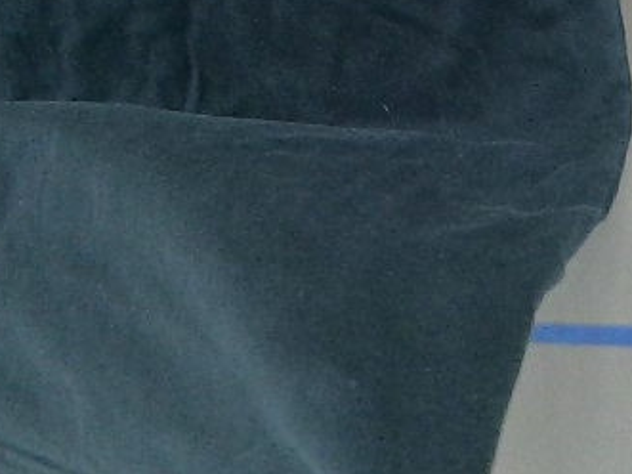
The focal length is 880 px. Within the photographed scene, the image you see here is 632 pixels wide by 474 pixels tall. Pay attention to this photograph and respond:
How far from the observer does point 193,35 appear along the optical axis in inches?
14.67

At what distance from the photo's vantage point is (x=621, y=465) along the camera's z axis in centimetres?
38.6

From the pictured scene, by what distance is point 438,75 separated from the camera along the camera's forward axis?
1.110 feet

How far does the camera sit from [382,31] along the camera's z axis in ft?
1.111

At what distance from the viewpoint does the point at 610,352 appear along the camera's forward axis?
1.180 feet

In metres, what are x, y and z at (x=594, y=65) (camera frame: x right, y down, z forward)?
(0.103, -0.063, 0.317)

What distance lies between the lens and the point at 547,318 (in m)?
0.366

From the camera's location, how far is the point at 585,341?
0.363 metres

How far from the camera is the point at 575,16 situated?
317 millimetres

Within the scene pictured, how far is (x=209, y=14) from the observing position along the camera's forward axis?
0.367m

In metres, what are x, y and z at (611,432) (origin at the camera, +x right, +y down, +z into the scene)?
(0.128, 0.085, 0.380)

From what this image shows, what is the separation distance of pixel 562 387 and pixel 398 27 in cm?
16.9

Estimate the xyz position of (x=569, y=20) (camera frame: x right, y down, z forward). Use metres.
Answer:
(0.094, -0.080, 0.318)
